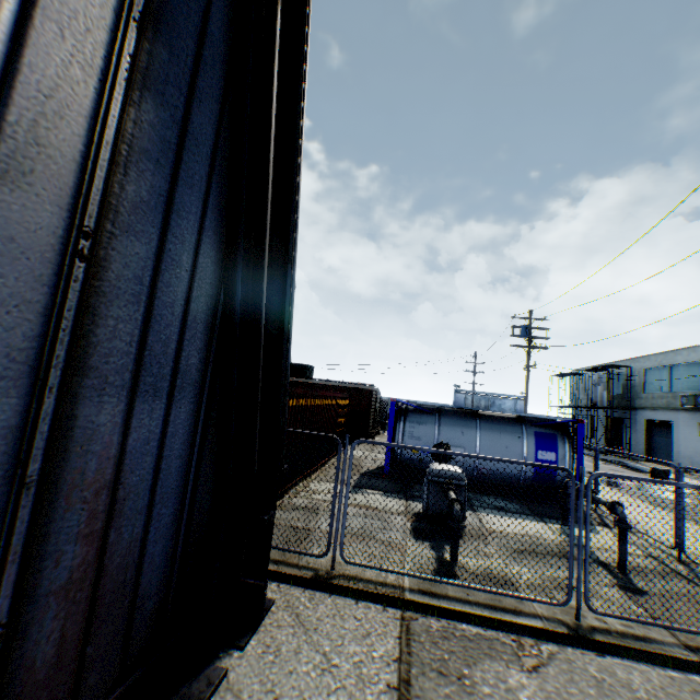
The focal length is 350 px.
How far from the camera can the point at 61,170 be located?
160 cm

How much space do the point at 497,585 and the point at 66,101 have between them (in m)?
7.76

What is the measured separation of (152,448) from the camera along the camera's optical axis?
2.35 m

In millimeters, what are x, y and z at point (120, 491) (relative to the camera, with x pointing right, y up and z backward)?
(-1385, -856, -2115)

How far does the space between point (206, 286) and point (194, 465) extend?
57.1 inches

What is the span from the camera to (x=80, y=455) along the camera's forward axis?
1.83 m

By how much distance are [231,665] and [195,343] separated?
110 inches

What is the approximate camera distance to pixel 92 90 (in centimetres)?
171

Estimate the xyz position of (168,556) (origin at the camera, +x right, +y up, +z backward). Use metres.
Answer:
(-1.36, -1.55, -2.62)

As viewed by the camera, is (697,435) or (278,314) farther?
(697,435)

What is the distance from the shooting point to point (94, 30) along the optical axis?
5.56 ft

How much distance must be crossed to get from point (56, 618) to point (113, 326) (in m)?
1.52

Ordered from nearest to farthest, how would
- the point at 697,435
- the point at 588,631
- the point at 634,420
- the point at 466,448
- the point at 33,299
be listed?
the point at 33,299 < the point at 588,631 < the point at 466,448 < the point at 697,435 < the point at 634,420

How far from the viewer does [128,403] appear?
2111 mm

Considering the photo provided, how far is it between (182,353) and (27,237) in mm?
1192

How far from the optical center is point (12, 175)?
1415 millimetres

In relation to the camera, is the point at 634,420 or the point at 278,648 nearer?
the point at 278,648

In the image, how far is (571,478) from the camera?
5504 mm

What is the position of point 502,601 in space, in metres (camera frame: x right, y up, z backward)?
(2.40, -3.95, -5.50)

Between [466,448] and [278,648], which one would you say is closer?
[278,648]

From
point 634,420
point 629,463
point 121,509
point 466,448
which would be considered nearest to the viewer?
point 121,509

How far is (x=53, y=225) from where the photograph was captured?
1588 mm

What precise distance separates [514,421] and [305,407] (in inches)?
316
